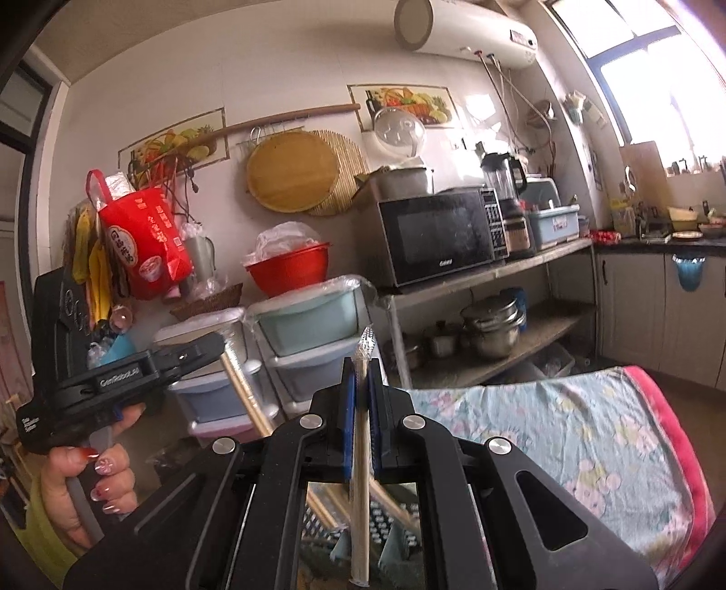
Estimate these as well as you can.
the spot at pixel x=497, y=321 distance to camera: 909 millimetres
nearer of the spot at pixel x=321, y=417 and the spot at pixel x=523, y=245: The spot at pixel x=321, y=417
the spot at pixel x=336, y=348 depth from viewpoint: 789 millimetres
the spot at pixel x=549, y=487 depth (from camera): 46 millimetres
